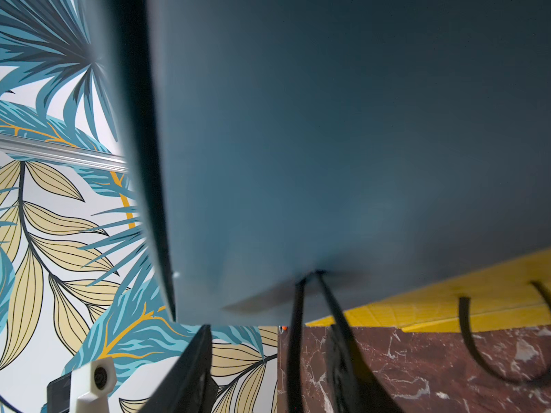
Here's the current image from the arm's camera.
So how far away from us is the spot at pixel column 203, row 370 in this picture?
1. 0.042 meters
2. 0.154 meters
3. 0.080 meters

3

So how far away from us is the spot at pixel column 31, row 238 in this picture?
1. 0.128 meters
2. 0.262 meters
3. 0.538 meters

3

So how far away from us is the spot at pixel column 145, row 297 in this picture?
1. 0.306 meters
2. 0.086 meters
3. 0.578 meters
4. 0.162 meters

3

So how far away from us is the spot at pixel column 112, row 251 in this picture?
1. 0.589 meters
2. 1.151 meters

1

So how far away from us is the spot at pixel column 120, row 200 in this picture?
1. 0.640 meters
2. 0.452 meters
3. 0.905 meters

1

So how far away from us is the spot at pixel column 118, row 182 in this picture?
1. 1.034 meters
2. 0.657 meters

2

